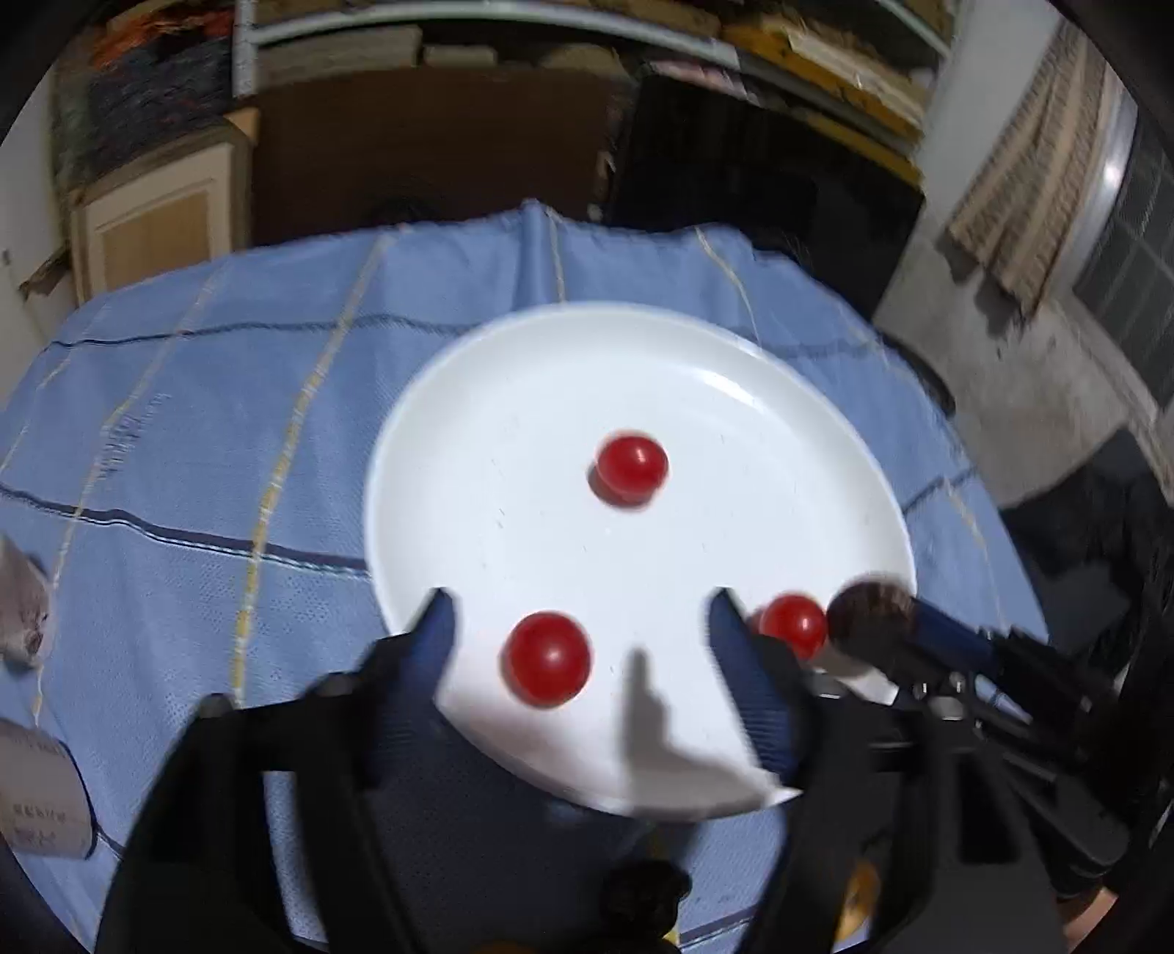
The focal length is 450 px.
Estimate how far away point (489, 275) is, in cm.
31.0
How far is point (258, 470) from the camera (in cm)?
18.3
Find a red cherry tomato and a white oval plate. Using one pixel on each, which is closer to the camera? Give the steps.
Red cherry tomato: pixel (548, 650), depth: about 13.4 cm
White oval plate: pixel (772, 501), depth: about 22.5 cm
Comparison: 13.4 < 22.5
Answer: red cherry tomato
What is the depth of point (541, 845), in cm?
12.0
